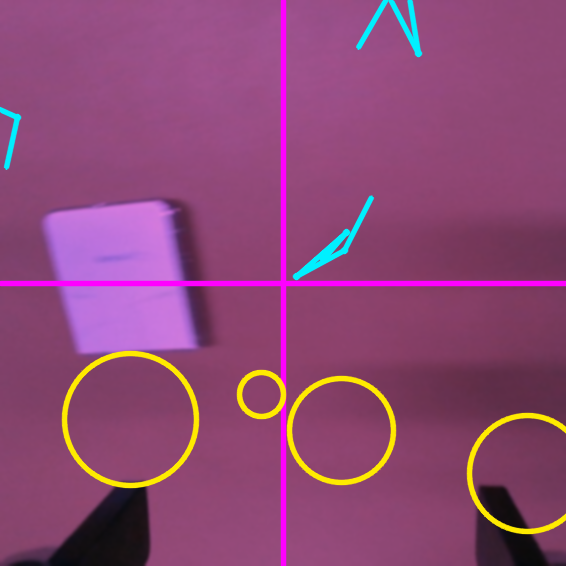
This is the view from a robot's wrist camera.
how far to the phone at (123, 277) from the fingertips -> 19.1cm
